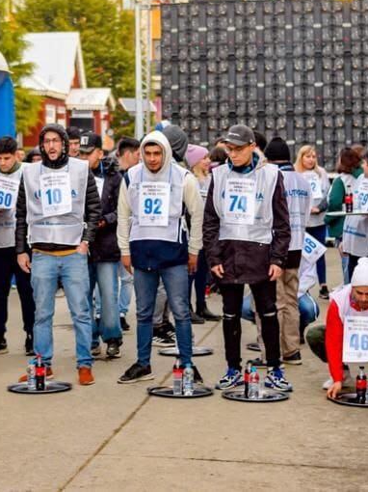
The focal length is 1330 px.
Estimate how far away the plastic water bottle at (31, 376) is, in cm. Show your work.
Edge pixels: (31, 358), (31, 390)
True span ≈ 23.0 cm
Span in the image = 390 − 358 = 32 px
Depth = focal length × true span ÷ span in the image = 1330 × 23.0 ÷ 32 = 955.9 cm
